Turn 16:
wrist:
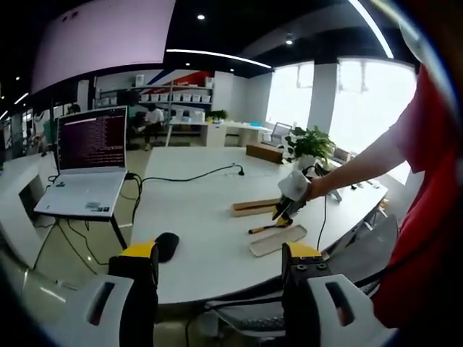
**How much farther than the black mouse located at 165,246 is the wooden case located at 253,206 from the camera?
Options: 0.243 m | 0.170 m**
0.243 m

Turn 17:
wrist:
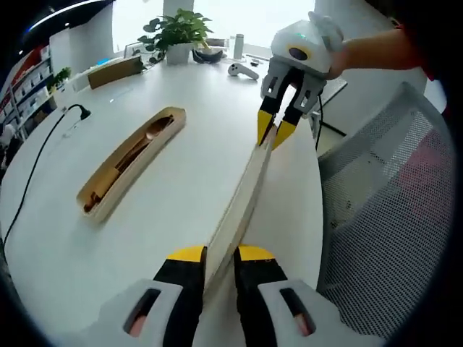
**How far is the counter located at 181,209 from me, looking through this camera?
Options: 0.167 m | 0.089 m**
0.167 m

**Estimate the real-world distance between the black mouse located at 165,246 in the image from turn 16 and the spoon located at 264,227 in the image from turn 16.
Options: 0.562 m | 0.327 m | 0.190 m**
0.327 m

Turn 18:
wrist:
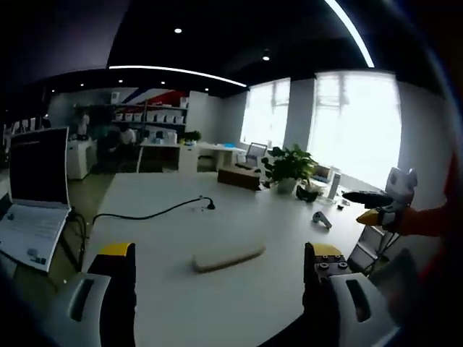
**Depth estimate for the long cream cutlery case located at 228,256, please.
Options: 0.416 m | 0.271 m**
0.416 m

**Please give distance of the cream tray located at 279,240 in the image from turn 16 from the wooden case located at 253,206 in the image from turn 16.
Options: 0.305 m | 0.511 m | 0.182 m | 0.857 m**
0.182 m

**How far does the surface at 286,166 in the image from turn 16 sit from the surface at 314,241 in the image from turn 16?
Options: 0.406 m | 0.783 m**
0.783 m

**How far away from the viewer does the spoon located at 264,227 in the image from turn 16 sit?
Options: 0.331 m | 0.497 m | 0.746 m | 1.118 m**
0.497 m

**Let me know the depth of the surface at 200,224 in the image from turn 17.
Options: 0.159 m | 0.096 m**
0.159 m

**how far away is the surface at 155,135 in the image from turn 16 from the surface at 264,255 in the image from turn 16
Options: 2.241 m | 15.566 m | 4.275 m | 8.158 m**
4.275 m

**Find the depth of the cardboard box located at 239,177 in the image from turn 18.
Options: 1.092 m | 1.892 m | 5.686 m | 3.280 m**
1.092 m

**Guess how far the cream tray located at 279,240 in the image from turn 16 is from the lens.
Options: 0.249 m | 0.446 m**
0.446 m

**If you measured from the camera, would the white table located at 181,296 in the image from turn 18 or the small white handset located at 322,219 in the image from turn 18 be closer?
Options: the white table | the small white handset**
the white table

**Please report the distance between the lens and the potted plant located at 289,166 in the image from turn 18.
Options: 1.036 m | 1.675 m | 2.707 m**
1.036 m

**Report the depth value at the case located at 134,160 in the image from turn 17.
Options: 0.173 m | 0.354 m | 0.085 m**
0.173 m

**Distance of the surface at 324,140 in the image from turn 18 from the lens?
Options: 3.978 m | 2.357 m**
2.357 m

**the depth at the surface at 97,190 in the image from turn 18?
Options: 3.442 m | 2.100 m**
2.100 m

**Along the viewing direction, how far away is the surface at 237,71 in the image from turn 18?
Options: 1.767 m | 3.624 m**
3.624 m

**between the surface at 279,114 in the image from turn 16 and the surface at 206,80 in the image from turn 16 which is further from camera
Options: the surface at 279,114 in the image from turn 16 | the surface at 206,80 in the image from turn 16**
the surface at 206,80 in the image from turn 16

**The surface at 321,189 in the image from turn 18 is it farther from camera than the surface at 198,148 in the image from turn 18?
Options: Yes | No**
No

